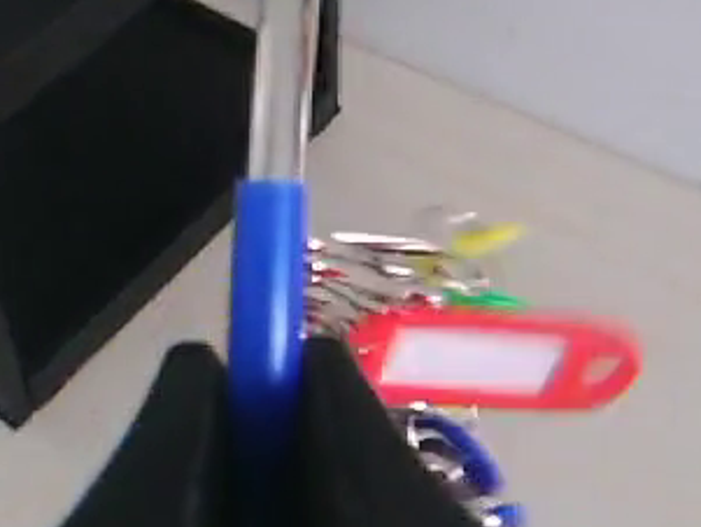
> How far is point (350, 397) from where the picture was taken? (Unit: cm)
10.5 cm
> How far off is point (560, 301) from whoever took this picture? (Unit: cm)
50.4 cm
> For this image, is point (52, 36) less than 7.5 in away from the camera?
No
